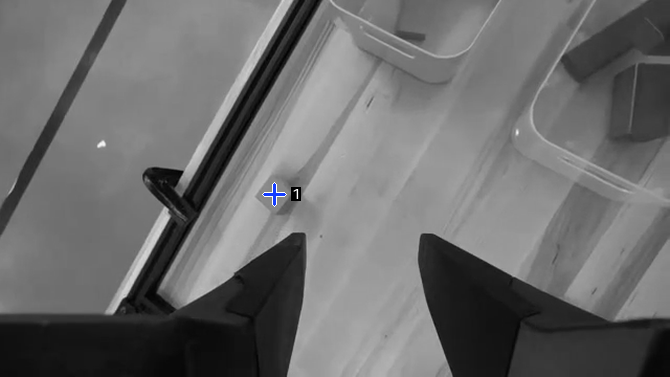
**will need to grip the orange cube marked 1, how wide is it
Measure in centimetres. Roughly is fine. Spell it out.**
four centimetres

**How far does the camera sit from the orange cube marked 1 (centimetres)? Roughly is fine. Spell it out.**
thirty-five centimetres

